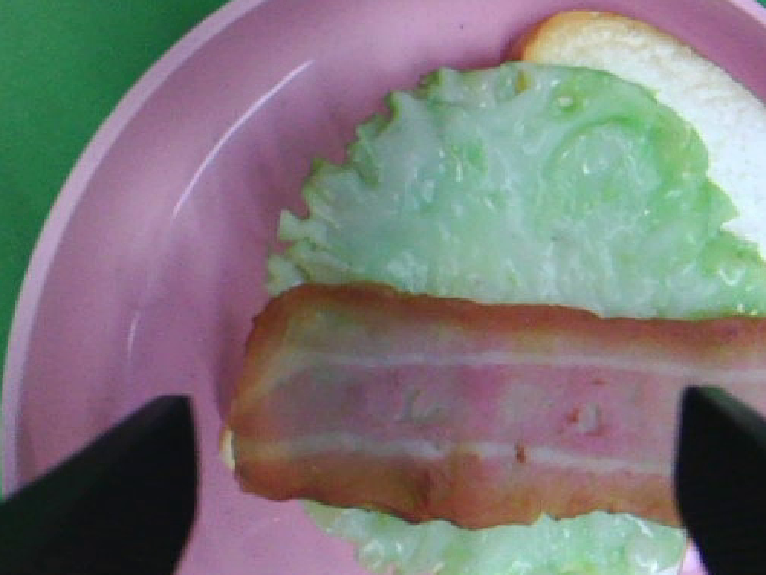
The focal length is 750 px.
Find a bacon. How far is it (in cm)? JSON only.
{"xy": [419, 409], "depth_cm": 15.2}
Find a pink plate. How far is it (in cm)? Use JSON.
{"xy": [141, 295], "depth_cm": 15.6}
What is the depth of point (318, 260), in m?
0.15
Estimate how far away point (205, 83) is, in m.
0.15
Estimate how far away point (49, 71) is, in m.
0.17
